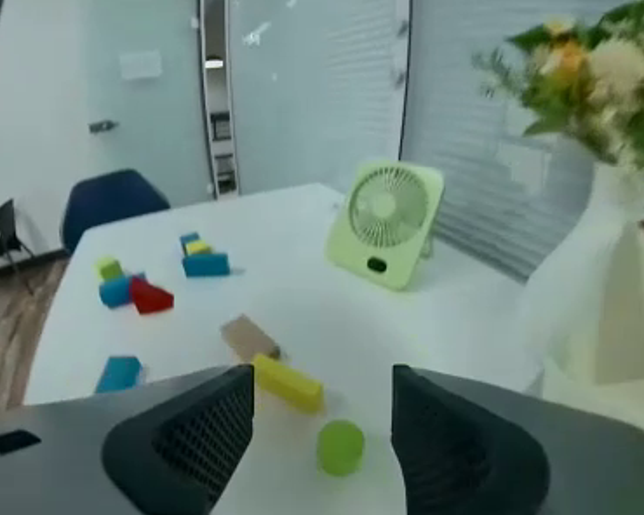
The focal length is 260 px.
Q: What distance is the yellow block near 286,383 from the camera at (cm)? Just the number.
A: 19.1
Q: From the camera, how far is point 331,413 (cm)? Just the number.
A: 19.7
Q: Who is nearer to the camera, the round green block near 340,448 or the brown block near 251,338?
A: round green block
Q: How far is it from the brown block near 251,338 over to point 502,284 (cm)? Just the number.
A: 33.3
Q: How far does the camera sit from point 502,284 (cm)? Just the number.
A: 33.0
Q: Could you work out the distance between the yellow block near 286,383 and the round green block near 340,448 (cm)? Just the number.
A: 6.2
Q: whats closer to the camera point 449,103 or point 86,134
A: point 449,103
Q: For this image, is the camera closer to point 279,446 or not, when compared with point 361,300? Write 1 for yes and 0 for no.
A: 1
